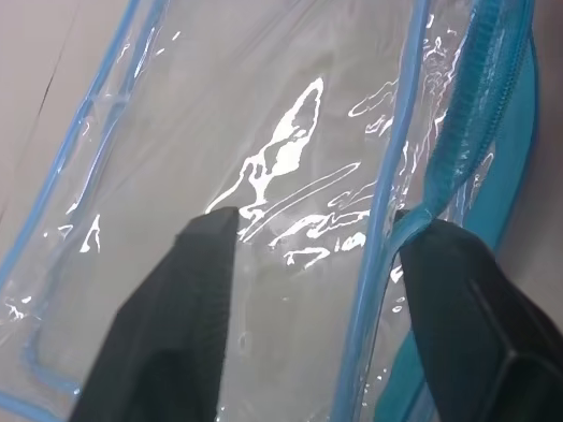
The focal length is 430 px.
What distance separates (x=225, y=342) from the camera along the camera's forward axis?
8.1 centimetres

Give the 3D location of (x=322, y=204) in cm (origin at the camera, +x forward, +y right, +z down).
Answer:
(14.6, 1.4, -0.2)

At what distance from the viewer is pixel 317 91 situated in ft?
0.541

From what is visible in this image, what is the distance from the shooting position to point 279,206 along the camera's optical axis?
0.509 ft

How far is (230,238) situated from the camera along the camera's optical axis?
0.286 ft

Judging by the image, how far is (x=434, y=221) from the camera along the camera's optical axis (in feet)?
0.287

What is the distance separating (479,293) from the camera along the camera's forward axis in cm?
6.7

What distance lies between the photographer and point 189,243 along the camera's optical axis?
0.080m

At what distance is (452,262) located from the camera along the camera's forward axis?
72 mm

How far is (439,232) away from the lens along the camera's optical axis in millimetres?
82
